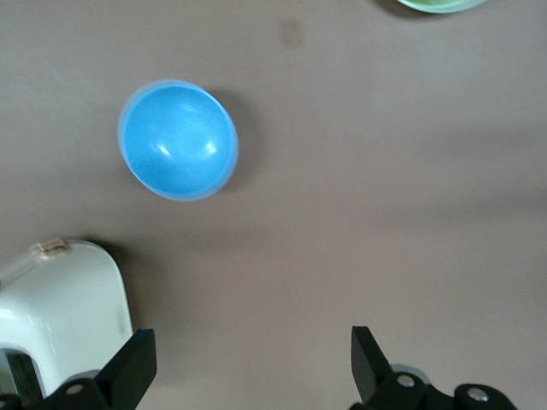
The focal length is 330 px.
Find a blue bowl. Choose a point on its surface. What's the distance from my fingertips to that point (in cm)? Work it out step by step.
Where the fingertips would meet: pixel (255, 333), depth ≈ 16.4 cm
Blue bowl: pixel (177, 136), depth ≈ 42.1 cm
Ahead = object depth - fingertip depth = 42.1 - 16.4 = 25.7 cm
Right of the fingertips ≈ -11.5 cm
Down from the fingertips ≈ -15.5 cm
Distance = √(ahead² + right² + down²) = √(25.7² + (-11.5)² + (-15.5)²) = 32.1 cm
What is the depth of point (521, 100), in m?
0.42
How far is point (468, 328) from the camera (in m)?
0.52
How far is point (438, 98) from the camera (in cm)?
41.9
